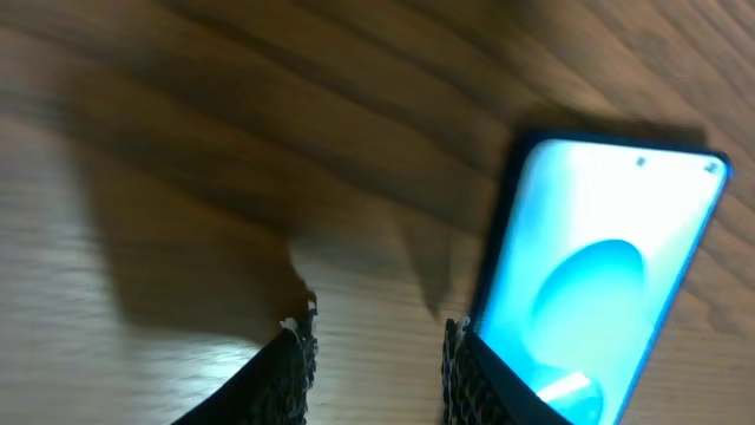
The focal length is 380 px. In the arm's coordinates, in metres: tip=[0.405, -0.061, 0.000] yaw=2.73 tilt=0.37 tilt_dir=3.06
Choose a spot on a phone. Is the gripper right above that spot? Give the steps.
Phone: at (609, 198)
Going straight down, the gripper lands at: (367, 331)
Offset right in the image: about 0.066 m
Offset up in the image: about 0.033 m
Image right, in the arm's axes = (cos(yaw), sin(yaw)) = (cos(2.73), sin(2.73)) = (-0.916, 0.400)
Image up, in the arm's axes = (-sin(yaw), cos(yaw)) = (-0.400, -0.916)
Move = offset right * image right + offset up * image up = 0.066 * (-0.916, 0.400) + 0.033 * (-0.400, -0.916) = (-0.074, -0.004) m
New position = tip + move = (0.405, -0.061) + (-0.074, -0.004) = (0.331, -0.065) m
Distance to move = sqrt((-0.074)^2 + (-0.004)^2) = 0.074 m
Lined up (within 0.02 m)? 0.074 >= 0.02, so no
